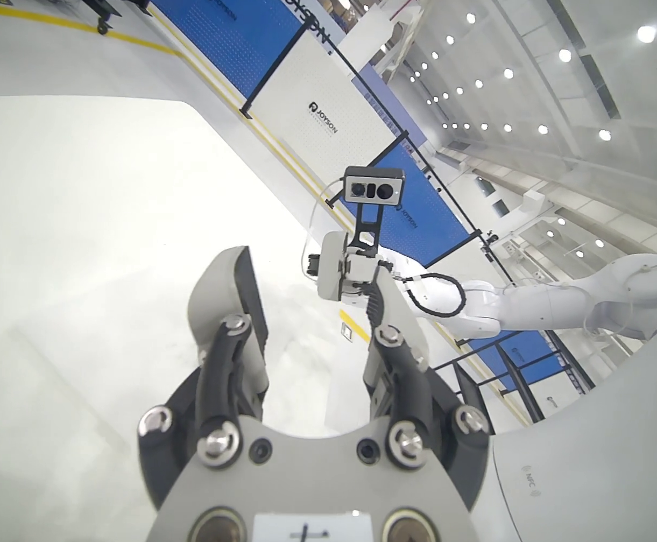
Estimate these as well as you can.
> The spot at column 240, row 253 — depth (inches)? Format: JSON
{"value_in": 4.0}
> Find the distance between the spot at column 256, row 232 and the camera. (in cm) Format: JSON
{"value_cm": 51.1}
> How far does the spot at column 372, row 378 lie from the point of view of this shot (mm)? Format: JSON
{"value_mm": 88}
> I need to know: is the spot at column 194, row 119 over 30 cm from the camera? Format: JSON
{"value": true}
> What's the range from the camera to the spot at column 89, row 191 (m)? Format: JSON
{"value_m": 0.283}
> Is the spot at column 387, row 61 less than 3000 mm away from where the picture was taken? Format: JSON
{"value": false}
